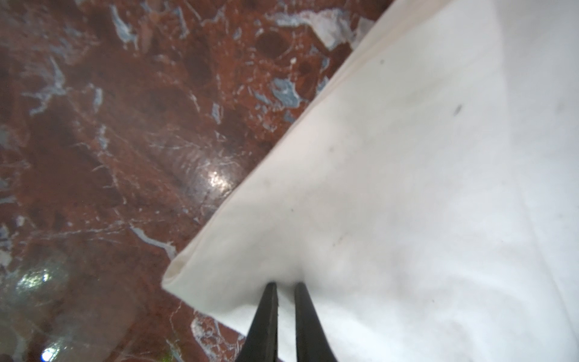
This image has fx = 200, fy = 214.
farther of the point at [60, 278] and the point at [452, 156]	the point at [60, 278]
the point at [132, 56] depth	2.7 inches
depth of the point at [286, 207]	3.2 inches
direct distance the point at [60, 278]–the point at [320, 199]	5.1 inches
distance from camera to the point at [320, 199]	3.2 inches
camera range to the point at [308, 84]	2.8 inches
